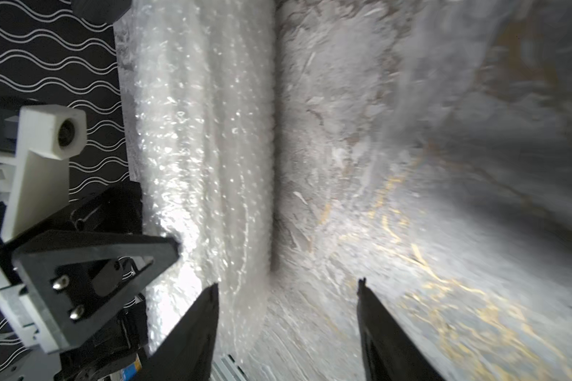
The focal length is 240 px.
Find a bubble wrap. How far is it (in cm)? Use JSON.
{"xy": [204, 9], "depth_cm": 13.9}
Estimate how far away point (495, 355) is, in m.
0.116
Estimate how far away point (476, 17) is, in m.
0.105
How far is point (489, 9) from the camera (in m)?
0.101
